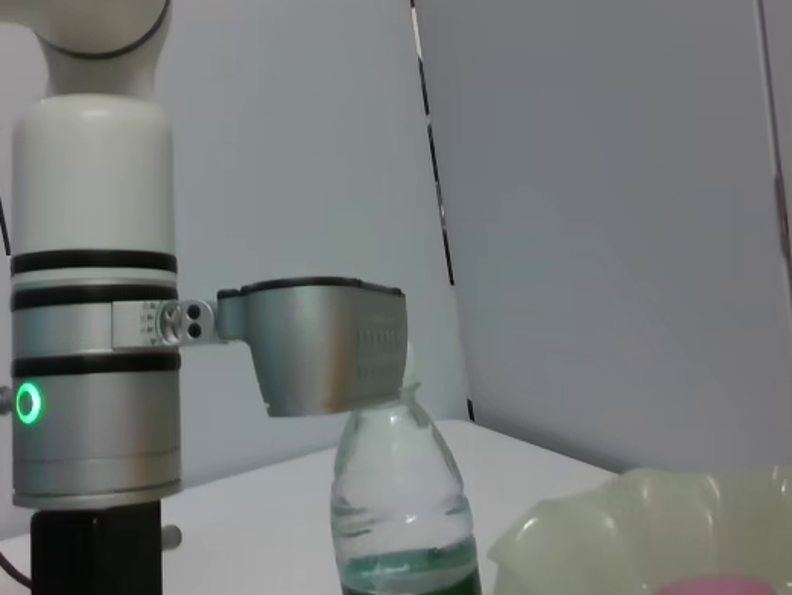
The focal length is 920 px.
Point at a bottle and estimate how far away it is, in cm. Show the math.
Pixel: (402, 510)
Edges: (332, 518), (467, 499)
Span in pixels = sqrt((467 - 332)^2 + (518 - 499)^2) = 136 px
True span ≈ 5.7 cm
Distance from the camera = focal length * true span / span in pixels = 920 * 5.7 / 136 = 38.6 cm
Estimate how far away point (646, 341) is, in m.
0.657
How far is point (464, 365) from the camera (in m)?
0.915
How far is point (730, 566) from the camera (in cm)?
49.7
